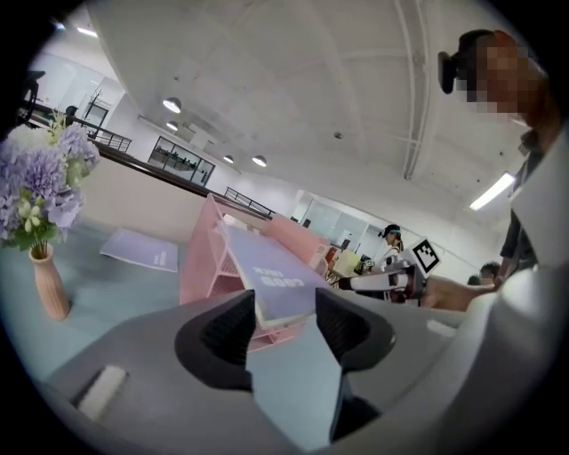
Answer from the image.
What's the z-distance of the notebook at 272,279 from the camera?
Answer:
About 0.169 m.
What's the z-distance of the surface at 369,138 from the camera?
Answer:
About 2.607 m.
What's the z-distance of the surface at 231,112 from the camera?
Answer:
About 3.524 m.
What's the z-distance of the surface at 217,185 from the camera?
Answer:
About 5.751 m.
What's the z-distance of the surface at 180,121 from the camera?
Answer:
About 3.640 m.
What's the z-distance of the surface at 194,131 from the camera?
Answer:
About 4.228 m.
